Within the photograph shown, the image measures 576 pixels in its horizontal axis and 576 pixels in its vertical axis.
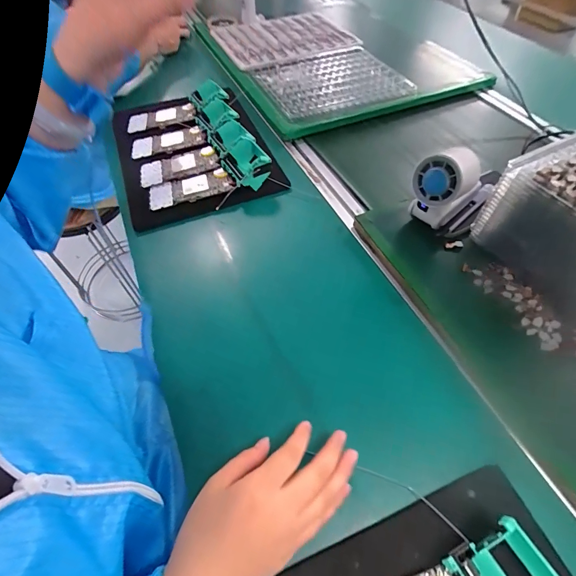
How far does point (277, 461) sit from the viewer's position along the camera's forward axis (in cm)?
24.7

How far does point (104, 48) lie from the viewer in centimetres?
26.6

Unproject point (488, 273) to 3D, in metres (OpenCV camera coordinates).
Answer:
(0.249, -0.019, 0.414)

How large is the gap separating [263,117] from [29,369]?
628 mm

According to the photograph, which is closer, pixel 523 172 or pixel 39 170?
pixel 39 170

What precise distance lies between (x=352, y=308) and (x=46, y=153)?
364mm

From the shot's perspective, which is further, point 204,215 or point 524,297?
point 204,215

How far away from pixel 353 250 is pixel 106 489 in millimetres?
383

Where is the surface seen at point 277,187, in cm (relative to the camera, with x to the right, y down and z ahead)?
(-1.7, -16.3, 53.8)

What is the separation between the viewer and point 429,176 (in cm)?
39.8

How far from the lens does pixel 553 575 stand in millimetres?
230

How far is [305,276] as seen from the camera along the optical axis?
1.570 ft

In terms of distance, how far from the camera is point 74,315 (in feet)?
0.903

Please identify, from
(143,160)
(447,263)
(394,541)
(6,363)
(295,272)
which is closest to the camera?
(6,363)

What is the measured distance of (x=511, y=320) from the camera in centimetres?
37.6

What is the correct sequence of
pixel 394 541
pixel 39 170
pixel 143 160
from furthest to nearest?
pixel 143 160, pixel 39 170, pixel 394 541

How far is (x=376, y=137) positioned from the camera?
0.663 meters

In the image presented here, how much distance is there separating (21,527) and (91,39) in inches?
12.99

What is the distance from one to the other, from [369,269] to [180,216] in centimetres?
29.7

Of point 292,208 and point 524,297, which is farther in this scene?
point 292,208

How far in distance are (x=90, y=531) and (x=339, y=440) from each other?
18.4 cm

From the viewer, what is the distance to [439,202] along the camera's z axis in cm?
40.8

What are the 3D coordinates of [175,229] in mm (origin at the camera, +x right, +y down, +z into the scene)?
(-171, -89, 505)
